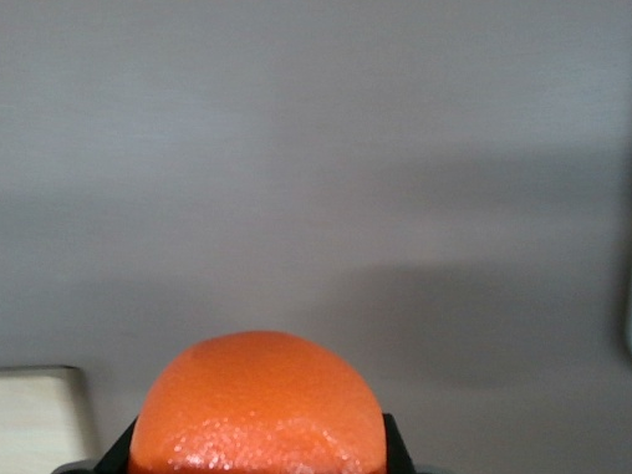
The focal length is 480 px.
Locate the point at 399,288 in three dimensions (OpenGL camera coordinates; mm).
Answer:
(49, -30, -285)

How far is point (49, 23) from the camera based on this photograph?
272 mm

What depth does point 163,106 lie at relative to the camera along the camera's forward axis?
0.28 m

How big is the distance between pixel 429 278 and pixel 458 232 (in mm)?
31

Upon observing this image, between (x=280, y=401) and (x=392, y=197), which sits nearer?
(x=280, y=401)

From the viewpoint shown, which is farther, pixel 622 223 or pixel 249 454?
pixel 622 223

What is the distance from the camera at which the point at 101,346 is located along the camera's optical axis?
0.994 ft

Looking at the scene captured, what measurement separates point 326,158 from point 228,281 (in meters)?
0.09

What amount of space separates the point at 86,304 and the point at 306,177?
0.16m

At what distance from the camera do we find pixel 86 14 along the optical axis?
0.27m

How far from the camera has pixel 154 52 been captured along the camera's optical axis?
0.890 feet

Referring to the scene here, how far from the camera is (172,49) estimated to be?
27.0cm

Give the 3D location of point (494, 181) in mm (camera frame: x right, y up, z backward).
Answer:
(98, 31, -272)

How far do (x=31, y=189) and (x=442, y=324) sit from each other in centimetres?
26.2

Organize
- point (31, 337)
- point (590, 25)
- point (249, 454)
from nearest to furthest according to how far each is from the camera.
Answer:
point (249, 454) < point (590, 25) < point (31, 337)

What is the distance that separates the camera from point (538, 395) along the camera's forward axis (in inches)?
11.45

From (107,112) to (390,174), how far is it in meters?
0.17

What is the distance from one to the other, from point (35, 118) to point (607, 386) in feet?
1.23

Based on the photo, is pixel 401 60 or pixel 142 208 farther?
pixel 142 208

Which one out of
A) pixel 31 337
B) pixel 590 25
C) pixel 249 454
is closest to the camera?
pixel 249 454

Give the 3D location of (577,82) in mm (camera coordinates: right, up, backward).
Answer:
(137, 80, -262)

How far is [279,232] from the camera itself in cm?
28.4

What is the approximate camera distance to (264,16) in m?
0.27
